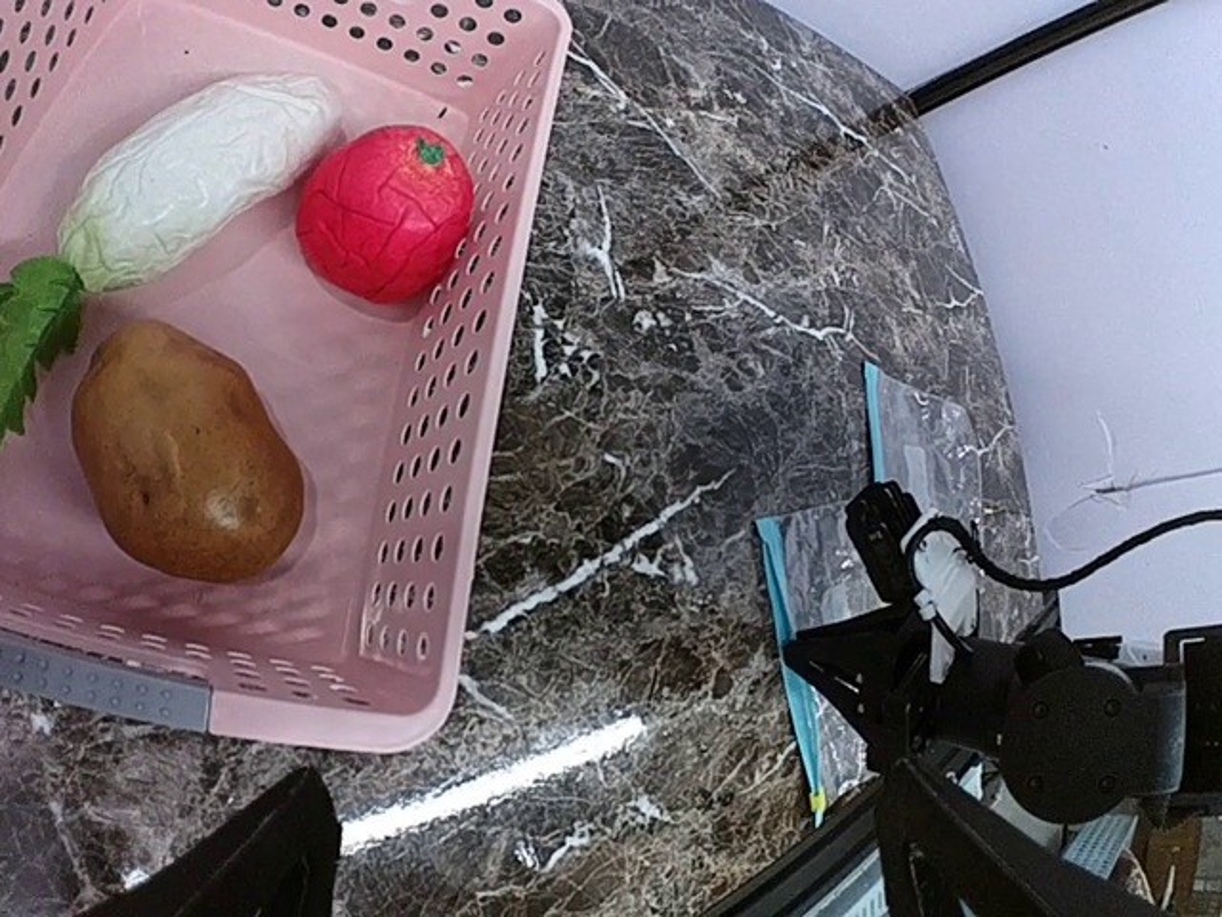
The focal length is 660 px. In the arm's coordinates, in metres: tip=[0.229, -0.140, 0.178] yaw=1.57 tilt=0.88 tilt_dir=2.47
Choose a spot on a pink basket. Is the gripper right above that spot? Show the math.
Pink basket: at (329, 654)
Where the gripper would land: (414, 728)
Error right in the image ≈ -0.004 m
Error up in the image ≈ 0.014 m
Image right, in the arm's axes = (cos(yaw), sin(yaw)) = (cos(1.57), sin(1.57)) = (0.001, 1.000)
Image up, in the arm's axes = (-sin(yaw), cos(yaw)) = (-1.000, 0.001)
Move = error right · image right + error up · image up = -0.004 · (0.001, 1.000) + 0.014 · (-1.000, 0.001) = (-0.014, -0.004) m
Goal = tip + move = (0.229, -0.140) + (-0.014, -0.004) = (0.215, -0.144) m
Distance to move = √((-0.014)² + (-0.004)²) = 0.015 m
Lined up (within 0.02 m)? 0.015 < 0.02, so yes
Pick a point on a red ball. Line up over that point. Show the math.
Red ball: at (388, 201)
Where the gripper would land: (414, 728)
Error right in the image ≈ -0.013 m
Error up in the image ≈ 0.165 m
Image right, in the arm's axes = (cos(yaw), sin(yaw)) = (cos(1.57), sin(1.57)) = (0.001, 1.000)
Image up, in the arm's axes = (-sin(yaw), cos(yaw)) = (-1.000, 0.001)
Move = error right · image right + error up · image up = -0.013 · (0.001, 1.000) + 0.165 · (-1.000, 0.001) = (-0.165, -0.013) m
Goal = tip + move = (0.229, -0.140) + (-0.165, -0.013) = (0.064, -0.153) m
Distance to move = √((-0.165)² + (-0.013)²) = 0.166 m
Lined up to begin with (within 0.02 m)? 0.166 ≥ 0.02, so no
